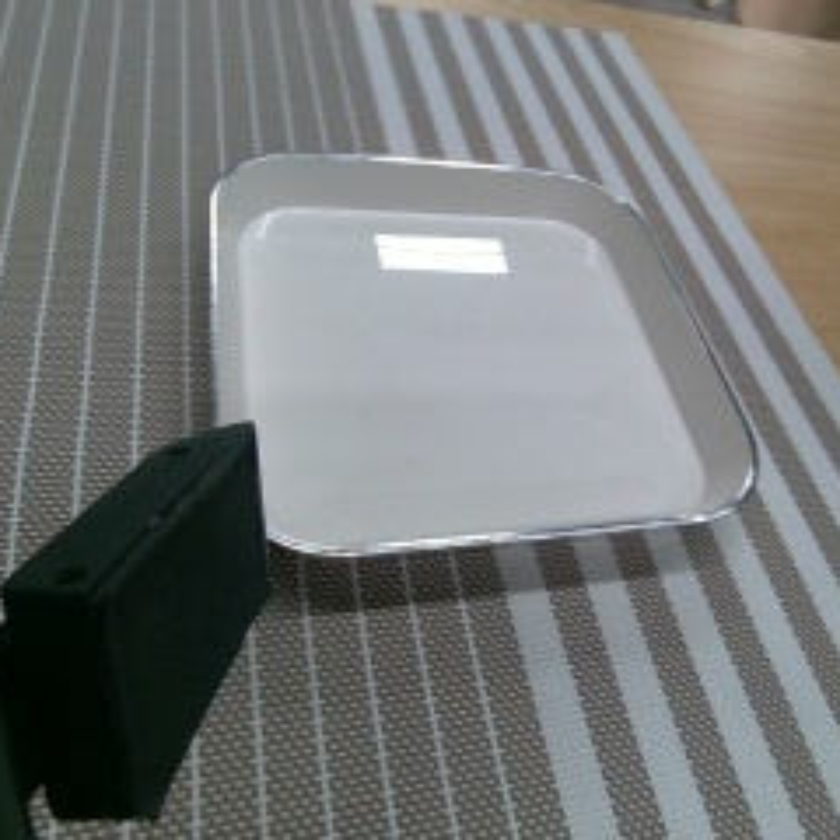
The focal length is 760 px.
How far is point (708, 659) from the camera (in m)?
0.20
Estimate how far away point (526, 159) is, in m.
0.32
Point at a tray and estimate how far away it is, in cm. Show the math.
Pixel: (470, 372)
Endpoints: (213, 365), (691, 321)
Size in pixels = sqrt((691 - 213)^2 + (365 - 321)^2) = 480 px
Real size: about 15.6 cm
Distance = focal length * real size / size in pixels = 760 * 15.6 / 480 = 24.7 cm
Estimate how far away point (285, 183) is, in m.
0.26
